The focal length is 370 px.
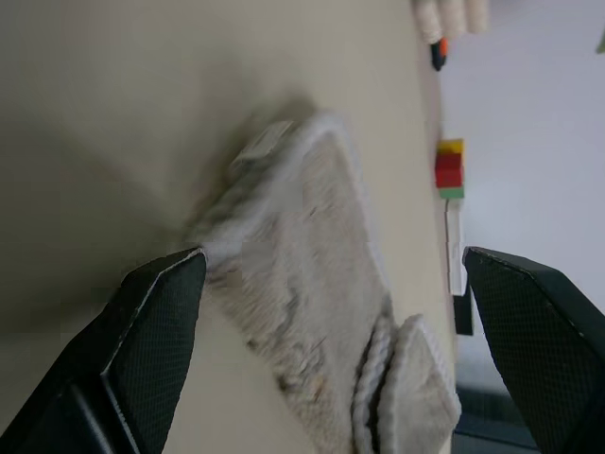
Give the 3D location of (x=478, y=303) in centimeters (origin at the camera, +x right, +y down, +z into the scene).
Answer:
(4.5, 1.9, 9.4)

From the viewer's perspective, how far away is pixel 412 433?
0.807 feet

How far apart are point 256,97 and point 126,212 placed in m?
0.06

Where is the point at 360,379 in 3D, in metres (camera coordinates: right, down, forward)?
(0.032, 0.086, 0.208)

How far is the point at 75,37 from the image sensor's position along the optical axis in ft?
0.23

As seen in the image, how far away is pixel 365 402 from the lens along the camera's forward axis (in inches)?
7.94

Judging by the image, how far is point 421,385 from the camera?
26.7cm

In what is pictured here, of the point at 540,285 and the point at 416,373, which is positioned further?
the point at 416,373

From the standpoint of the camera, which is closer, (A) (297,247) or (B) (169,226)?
(B) (169,226)

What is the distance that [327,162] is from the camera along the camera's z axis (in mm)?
152

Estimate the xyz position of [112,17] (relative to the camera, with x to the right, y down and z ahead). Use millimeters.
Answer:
(-40, -44, 77)

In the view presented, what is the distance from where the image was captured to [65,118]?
68 millimetres

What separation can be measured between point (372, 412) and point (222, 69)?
0.616ft

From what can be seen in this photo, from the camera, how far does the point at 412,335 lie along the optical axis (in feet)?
0.77

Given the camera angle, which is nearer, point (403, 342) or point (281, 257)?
point (281, 257)

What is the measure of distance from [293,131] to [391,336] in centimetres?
16.1

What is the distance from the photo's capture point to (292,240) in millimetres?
126

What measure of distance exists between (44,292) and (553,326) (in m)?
0.09

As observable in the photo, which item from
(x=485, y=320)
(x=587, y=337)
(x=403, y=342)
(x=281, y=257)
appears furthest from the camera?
(x=403, y=342)

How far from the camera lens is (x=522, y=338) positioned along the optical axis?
74 mm

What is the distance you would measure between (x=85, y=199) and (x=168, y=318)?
1.11 inches

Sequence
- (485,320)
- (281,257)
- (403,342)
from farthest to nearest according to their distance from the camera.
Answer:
(403,342)
(281,257)
(485,320)

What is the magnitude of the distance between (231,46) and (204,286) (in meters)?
0.07
